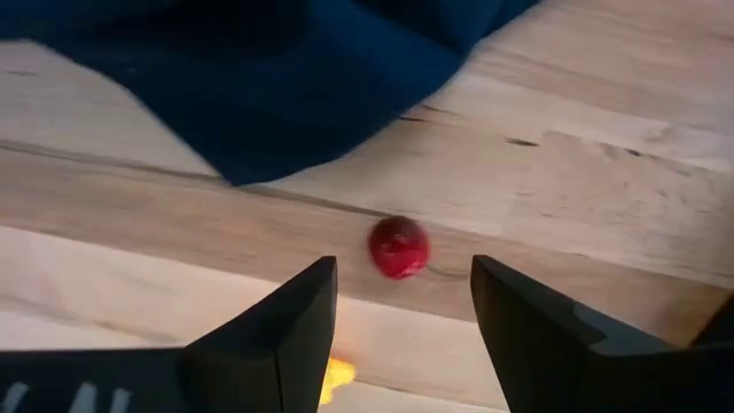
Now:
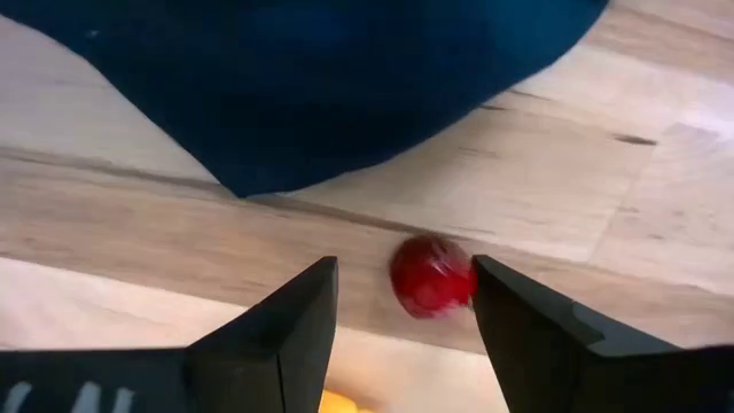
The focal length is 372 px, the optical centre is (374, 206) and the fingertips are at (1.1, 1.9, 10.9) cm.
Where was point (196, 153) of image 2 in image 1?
[204, 152]
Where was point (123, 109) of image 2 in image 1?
[142, 119]
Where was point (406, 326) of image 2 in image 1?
[379, 291]
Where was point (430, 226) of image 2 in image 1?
[379, 208]
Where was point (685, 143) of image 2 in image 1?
[557, 145]
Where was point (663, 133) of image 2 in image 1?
[540, 138]
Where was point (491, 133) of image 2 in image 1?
[414, 138]
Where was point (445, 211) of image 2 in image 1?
[388, 197]
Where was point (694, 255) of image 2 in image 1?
[578, 230]
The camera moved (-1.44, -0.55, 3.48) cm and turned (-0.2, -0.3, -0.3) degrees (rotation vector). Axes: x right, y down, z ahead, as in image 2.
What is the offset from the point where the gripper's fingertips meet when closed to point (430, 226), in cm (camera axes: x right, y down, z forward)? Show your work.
In image 1: (379, 208)
Lens distortion: small
Corrected for the turn = (379, 208) rotated by (0.2, 0.3, 0.3) degrees = (381, 207)
Disparity in x = 381 - 430 = -49 px
Pixels from centre = 381 - 374 = 7 px
Depth = (focal length * move right - pixels from centre * move ahead) / disparity = (372 * (-1.44) - 7 * 3.48) / (-49) = (-535.68 - 24.36) / (-49) = -560.04 / (-49) = 11.4 cm
Right of the camera = (x - centre x) * depth / focal length = (430 - 374) * 11.4 / 372 = 1.7 cm
Down from the camera = (y - centre y) * depth / focal length = (226 - 206) * 11.4 / 372 = 0.6 cm
Offset = (right, down, depth) - fingertips = (1.7, 0.6, 11.4) - (1.1, 1.9, 10.9) = (0.6, -1.3, 0.5) cm
Between the fingers? maybe
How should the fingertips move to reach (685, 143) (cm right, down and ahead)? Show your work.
In image 1: (557, 145)
Lens distortion: small
Corrected for the turn = (557, 145) rotated by (0.2, 0.3, 0.3) degrees = (560, 144)
Disparity in x = 560 - 685 = -125 px
Pixels from centre = 560 - 374 = 186 px
Depth = (focal length * move right - pixels from centre * move ahead) / disparity = (372 * (-1.44) - 186 * 3.48) / (-125) = (-535.68 - 647.28) / (-125) = -1182.96 / (-125) = 9.5 cm
Right of the camera = (x - centre x) * depth / focal length = (685 - 374) * 9.5 / 372 = 7.9 cm
Down from the camera = (y - centre y) * depth / focal length = (143 - 206) * 9.5 / 372 = -1.6 cm
Offset = (right, down, depth) - fingertips = (7.9, -1.6, 9.5) - (1.1, 1.9, 10.9) = (6.8, -3.5, -1.4) cm
Between the fingers? no
